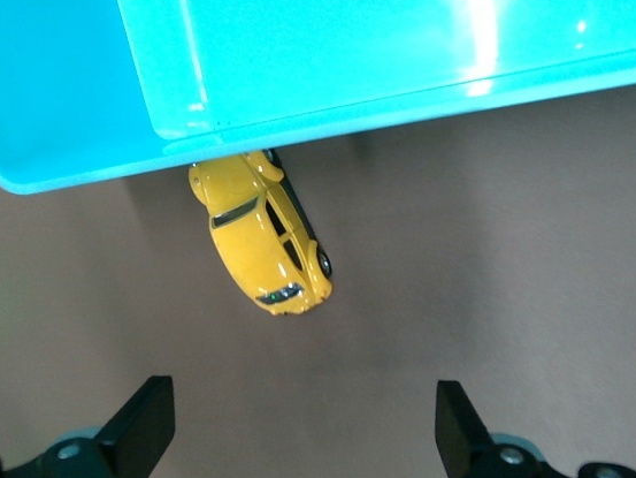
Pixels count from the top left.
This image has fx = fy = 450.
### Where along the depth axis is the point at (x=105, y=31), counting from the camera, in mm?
Approx. 227 millimeters

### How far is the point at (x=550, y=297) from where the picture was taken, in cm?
Approx. 23.9 centimeters

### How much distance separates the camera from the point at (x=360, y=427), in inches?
Approx. 11.4 inches

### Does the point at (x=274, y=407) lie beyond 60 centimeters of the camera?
No

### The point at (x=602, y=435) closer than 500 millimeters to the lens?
Yes

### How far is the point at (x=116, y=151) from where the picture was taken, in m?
Approx. 0.211 meters

